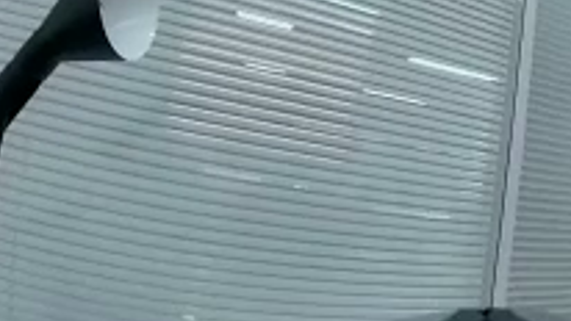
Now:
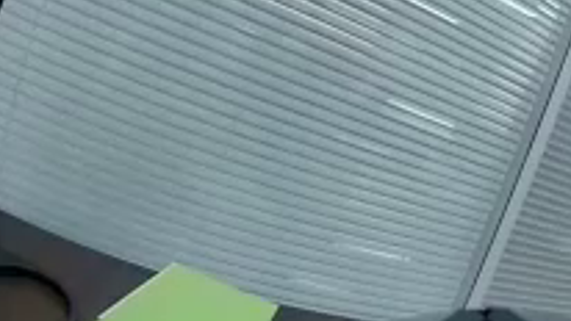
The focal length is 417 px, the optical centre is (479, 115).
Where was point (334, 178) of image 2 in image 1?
[328, 279]
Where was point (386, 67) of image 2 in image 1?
[354, 166]
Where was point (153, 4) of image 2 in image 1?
[130, 153]
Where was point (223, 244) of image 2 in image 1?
out of view
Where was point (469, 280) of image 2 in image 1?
out of view
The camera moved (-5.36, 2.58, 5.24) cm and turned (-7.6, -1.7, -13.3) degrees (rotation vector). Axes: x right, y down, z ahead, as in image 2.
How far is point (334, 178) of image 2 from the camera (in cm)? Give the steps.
Same point in image 1: (328, 279)
Lens distortion: too large to triangulate
Depth ≈ 71.7 cm
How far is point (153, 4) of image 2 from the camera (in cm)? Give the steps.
Same point in image 1: (130, 153)
Lens distortion: too large to triangulate
Depth ≈ 54.9 cm
